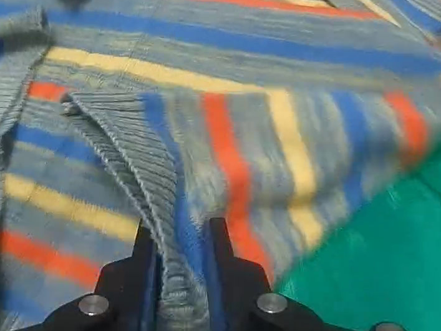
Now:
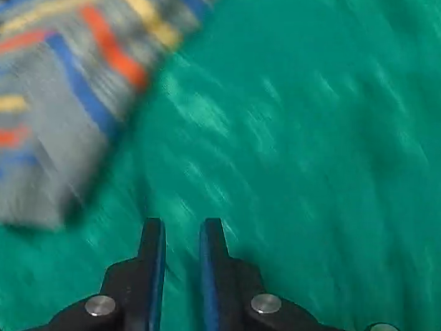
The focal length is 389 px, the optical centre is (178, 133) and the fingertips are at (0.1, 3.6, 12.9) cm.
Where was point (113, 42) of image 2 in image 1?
[245, 198]
